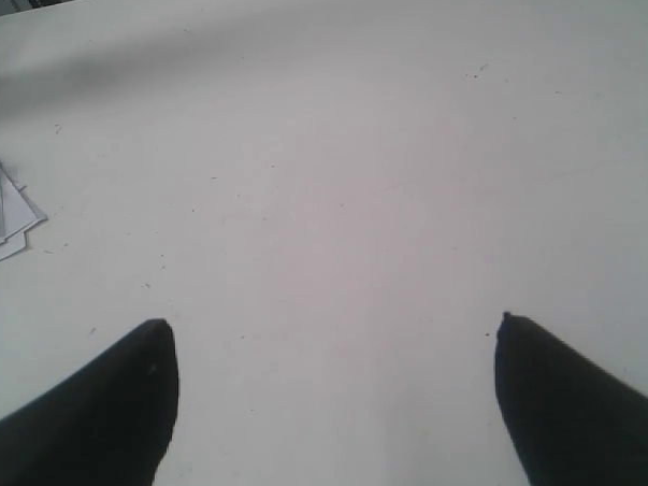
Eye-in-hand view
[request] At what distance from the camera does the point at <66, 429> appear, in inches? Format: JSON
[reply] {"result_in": 3.0}
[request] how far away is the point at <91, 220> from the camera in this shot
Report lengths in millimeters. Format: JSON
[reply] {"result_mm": 360}
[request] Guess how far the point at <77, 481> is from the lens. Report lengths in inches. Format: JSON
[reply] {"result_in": 3.1}
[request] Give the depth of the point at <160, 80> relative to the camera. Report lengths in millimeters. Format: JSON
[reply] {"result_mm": 483}
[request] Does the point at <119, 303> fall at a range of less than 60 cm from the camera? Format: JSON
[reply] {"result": true}
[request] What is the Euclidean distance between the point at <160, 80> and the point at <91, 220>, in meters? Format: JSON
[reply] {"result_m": 0.183}
